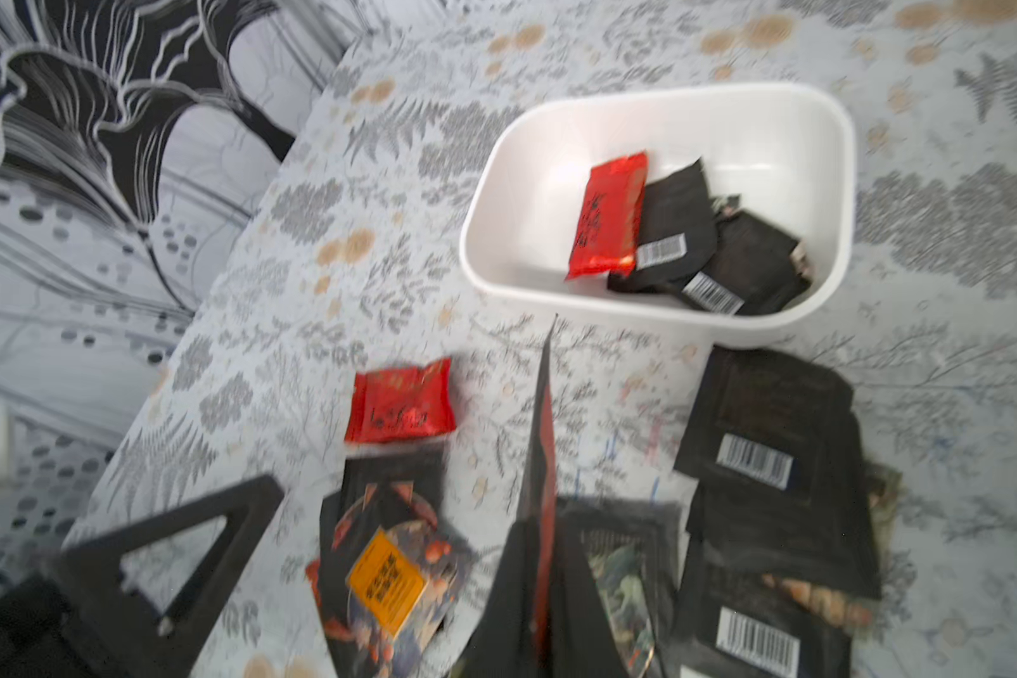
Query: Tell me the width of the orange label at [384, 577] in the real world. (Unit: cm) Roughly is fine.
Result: around 5 centimeters
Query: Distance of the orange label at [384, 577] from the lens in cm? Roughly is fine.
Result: around 28 centimeters
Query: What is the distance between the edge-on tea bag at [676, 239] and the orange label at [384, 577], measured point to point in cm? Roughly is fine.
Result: around 29 centimeters
